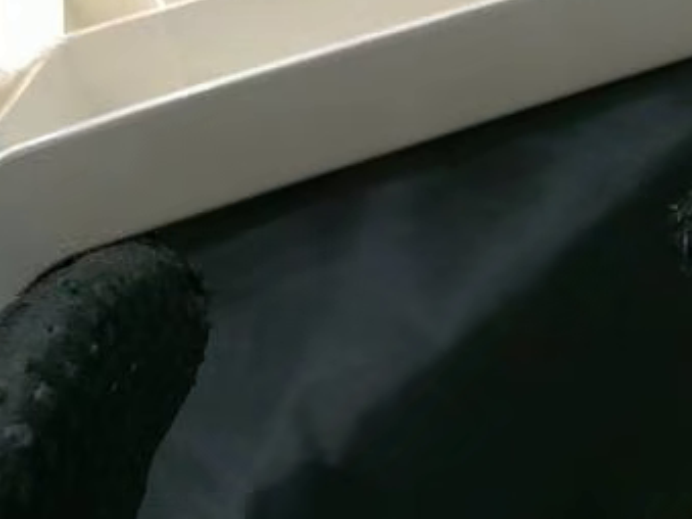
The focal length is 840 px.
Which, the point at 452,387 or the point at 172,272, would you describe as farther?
the point at 452,387

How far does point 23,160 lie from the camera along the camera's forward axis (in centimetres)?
15.3

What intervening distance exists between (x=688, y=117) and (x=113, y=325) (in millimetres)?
144

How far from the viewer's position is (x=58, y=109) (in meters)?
0.183

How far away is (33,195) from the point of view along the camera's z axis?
0.159m

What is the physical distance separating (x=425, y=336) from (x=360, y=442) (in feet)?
0.075

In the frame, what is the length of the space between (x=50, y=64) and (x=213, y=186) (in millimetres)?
48

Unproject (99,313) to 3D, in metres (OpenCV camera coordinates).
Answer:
(-0.023, 0.005, 0.079)

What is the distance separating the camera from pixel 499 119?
191 millimetres

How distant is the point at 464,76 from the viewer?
173 millimetres

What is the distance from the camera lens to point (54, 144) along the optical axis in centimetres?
15.3

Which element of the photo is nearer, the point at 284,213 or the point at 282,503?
the point at 282,503

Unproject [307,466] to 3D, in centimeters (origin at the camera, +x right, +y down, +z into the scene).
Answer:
(-0.6, 3.3, 13.8)

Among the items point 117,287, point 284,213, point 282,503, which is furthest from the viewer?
point 284,213

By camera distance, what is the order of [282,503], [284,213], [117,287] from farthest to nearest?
[284,213]
[282,503]
[117,287]

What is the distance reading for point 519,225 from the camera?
167 mm

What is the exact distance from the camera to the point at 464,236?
0.168 meters

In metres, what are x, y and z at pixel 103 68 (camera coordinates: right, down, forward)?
(-0.055, -0.044, 0.190)

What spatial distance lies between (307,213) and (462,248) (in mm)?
35

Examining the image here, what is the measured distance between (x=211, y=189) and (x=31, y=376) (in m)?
0.107

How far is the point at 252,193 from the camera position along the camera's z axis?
17.9cm

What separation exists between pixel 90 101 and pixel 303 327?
7.8 centimetres

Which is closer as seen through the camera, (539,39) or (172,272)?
(172,272)
